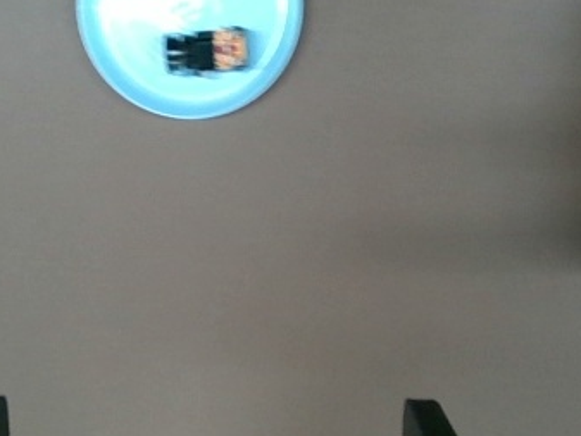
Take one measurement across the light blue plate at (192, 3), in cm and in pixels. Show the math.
Physical size: about 18.8 cm
Edges: (76, 3), (302, 3)
Size in the image = 302 - 76 = 226 px
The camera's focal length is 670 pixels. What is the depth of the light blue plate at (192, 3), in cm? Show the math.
Distance = focal length * physical size / size in the image = 670 * 18.8 / 226 = 55.7 cm
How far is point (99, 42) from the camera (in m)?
0.565
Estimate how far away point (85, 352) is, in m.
0.634
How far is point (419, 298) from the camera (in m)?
0.604
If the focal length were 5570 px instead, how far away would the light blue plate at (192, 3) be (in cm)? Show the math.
Distance = focal length * physical size / size in the image = 5570 * 18.8 / 226 = 463.3 cm
